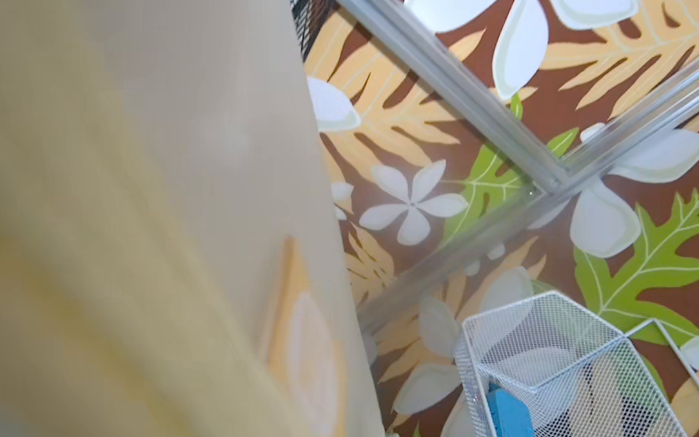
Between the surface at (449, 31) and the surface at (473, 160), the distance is 160 mm.
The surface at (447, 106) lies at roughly 487 mm from the camera.
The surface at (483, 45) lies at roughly 441 mm from the camera.
